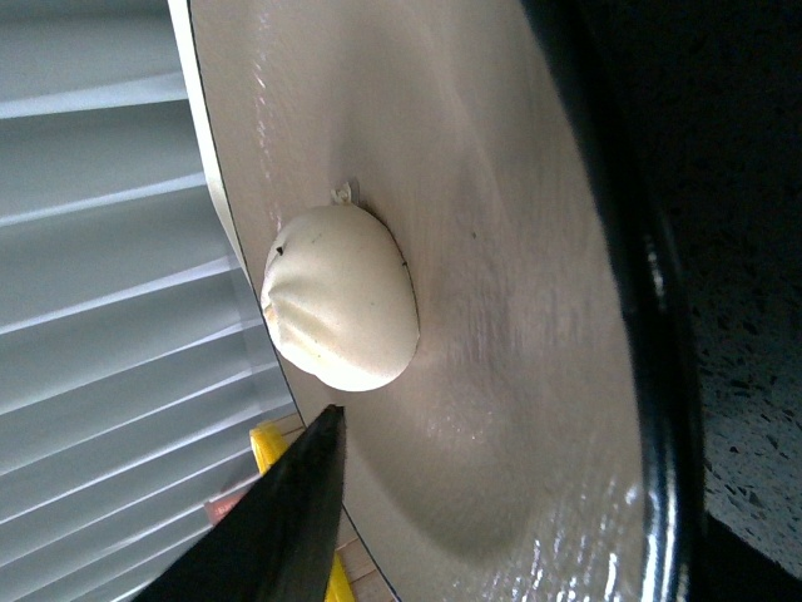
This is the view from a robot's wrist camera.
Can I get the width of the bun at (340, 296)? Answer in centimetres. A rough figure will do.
4 cm
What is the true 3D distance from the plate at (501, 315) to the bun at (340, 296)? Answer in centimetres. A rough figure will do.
5 cm
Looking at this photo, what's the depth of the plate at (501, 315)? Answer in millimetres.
103 mm
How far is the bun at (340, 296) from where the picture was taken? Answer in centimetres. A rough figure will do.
13 cm
